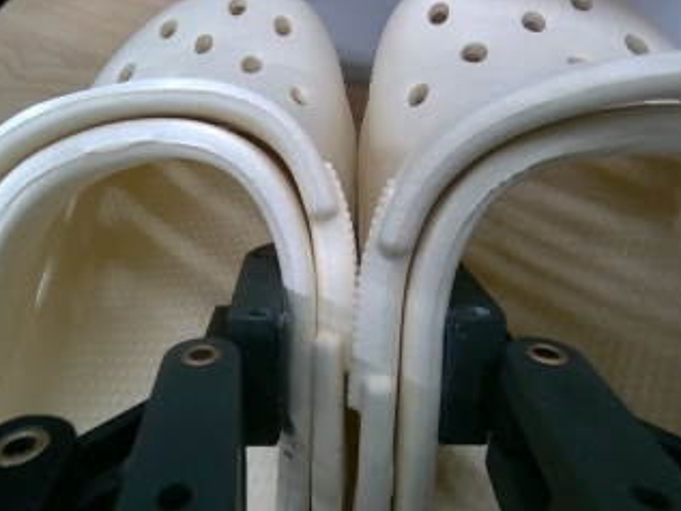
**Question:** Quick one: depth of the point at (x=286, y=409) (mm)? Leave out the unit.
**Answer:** 85

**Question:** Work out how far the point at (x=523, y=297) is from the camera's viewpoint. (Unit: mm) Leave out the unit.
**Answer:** 181

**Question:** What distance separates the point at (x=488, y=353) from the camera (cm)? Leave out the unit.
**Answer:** 7.8

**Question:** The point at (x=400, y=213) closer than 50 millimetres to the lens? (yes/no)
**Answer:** No.

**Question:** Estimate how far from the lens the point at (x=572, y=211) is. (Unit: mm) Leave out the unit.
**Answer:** 183

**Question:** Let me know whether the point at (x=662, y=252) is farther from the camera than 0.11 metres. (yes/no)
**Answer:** Yes.

